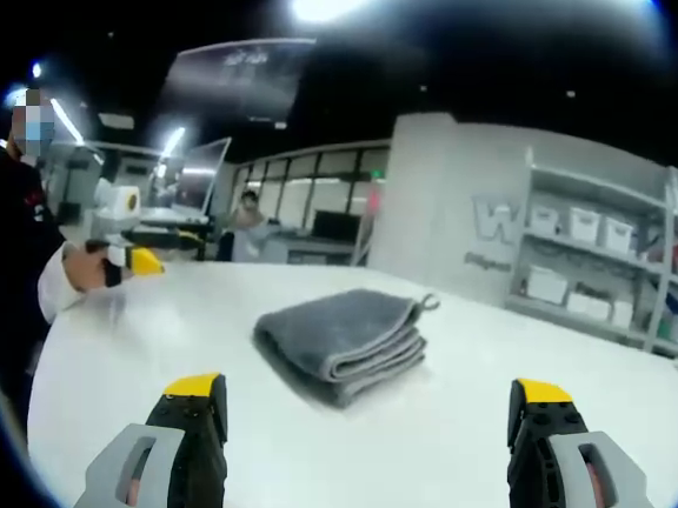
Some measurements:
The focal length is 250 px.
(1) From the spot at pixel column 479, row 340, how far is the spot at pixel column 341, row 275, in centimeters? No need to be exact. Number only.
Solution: 57
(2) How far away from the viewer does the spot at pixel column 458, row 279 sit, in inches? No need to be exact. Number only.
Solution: 96
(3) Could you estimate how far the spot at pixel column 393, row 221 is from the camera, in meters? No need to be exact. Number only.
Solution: 2.85
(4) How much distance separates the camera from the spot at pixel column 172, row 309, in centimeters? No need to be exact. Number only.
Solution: 33
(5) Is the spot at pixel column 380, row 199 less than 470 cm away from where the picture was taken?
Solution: yep
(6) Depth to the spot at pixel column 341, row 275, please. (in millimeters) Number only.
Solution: 930
